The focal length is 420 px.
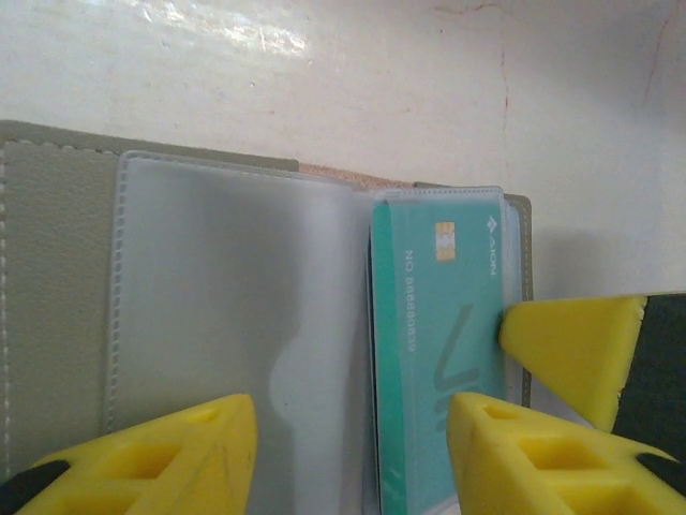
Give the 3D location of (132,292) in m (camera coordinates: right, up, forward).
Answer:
(-0.042, -0.007, 0.083)

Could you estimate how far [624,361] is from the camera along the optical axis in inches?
4.03

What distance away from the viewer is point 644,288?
0.228 m

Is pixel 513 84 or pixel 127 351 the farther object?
pixel 513 84

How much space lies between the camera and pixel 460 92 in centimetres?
14.3

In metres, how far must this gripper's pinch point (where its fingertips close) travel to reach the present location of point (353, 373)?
0.016

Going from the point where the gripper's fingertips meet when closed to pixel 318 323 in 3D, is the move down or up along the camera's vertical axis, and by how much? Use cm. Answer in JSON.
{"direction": "up", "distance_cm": 1.9}

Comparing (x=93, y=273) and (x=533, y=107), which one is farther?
(x=533, y=107)

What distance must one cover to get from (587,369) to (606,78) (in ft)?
0.534

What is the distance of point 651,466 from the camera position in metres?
0.061

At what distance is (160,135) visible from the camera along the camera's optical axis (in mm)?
90

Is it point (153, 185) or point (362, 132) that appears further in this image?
point (362, 132)

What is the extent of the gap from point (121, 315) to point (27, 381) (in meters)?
0.019

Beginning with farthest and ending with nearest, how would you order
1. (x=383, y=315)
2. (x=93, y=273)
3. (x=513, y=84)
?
(x=513, y=84)
(x=383, y=315)
(x=93, y=273)

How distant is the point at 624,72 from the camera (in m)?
0.214

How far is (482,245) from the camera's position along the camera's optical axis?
13.5 centimetres

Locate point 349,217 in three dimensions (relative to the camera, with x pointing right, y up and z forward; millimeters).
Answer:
(2, 10, 111)

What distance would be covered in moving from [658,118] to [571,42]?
0.317 ft

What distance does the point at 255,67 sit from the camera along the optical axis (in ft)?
0.334

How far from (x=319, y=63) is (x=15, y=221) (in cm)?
7.9

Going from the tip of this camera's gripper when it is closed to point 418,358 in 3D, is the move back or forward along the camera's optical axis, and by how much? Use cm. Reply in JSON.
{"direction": "forward", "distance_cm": 2.6}

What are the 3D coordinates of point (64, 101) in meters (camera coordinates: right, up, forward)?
(-0.054, 0.030, 0.080)

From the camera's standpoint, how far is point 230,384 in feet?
0.304

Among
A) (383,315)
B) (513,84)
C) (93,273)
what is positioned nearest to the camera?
(93,273)

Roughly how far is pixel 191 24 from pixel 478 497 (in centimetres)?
11.3

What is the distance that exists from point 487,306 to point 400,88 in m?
0.074

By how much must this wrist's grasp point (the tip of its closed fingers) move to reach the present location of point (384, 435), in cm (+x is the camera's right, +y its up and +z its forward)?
(1.0, -1.4, 2.2)
